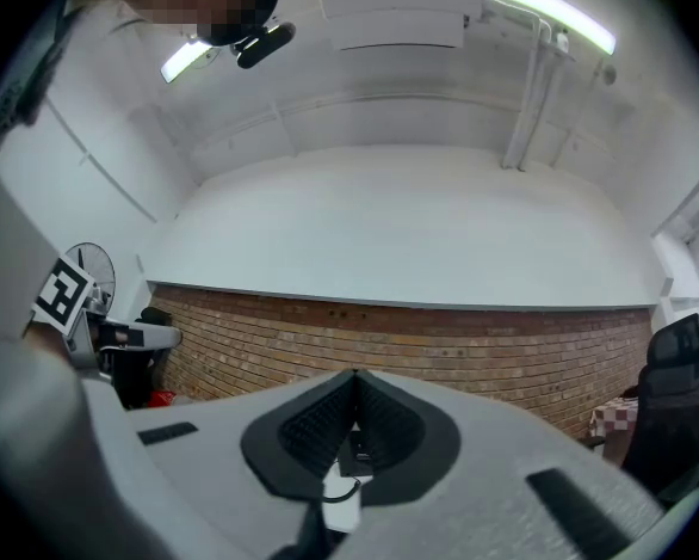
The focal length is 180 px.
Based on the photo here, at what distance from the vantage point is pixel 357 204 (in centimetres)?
123.1

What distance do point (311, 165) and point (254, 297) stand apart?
4.562 feet

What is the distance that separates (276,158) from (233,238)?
1.28m

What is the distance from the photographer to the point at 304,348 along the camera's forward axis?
97.9 centimetres

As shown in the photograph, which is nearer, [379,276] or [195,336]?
[379,276]

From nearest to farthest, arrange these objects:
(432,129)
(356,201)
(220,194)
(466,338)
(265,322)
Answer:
(466,338)
(265,322)
(356,201)
(432,129)
(220,194)

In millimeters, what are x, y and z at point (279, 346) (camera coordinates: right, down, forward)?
(-420, 400, 1006)

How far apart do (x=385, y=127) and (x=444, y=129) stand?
58.0 centimetres

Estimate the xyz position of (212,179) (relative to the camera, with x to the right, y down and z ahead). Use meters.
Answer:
(-2.118, -1.553, 2.198)

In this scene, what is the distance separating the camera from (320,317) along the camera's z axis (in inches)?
41.29

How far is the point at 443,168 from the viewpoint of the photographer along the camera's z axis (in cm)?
128.1

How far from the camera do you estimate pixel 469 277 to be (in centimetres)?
83.5

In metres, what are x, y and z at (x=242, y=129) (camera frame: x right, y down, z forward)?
(-1.255, -1.757, 1.566)

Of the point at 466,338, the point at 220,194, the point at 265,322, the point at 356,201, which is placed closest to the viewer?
the point at 466,338

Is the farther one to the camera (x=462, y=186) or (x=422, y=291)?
(x=462, y=186)

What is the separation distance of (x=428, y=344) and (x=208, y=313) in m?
1.60

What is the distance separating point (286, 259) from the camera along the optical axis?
1.12 metres

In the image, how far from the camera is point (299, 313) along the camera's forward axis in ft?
3.56

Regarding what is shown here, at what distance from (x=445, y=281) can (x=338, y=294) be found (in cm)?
56.3

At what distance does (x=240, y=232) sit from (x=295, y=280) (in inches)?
31.41

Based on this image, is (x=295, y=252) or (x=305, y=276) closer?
(x=305, y=276)

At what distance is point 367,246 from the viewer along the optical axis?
1.04 metres

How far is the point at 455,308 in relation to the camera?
0.83 m
